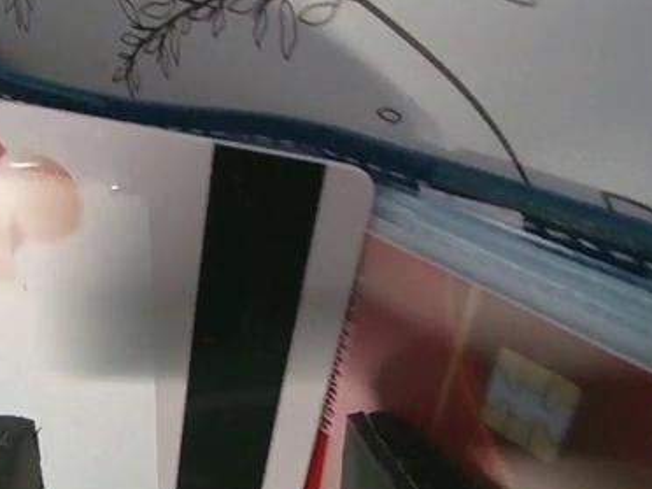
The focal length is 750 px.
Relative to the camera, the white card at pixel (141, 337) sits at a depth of 10 cm.
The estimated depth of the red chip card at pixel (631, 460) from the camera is 9 cm.
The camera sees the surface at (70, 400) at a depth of 11 cm.
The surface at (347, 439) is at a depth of 10 cm.
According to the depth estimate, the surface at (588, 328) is 8 cm from the camera.
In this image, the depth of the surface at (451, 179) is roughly 9 cm.
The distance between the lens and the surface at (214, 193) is 9 cm.
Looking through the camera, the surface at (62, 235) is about 10 cm away.
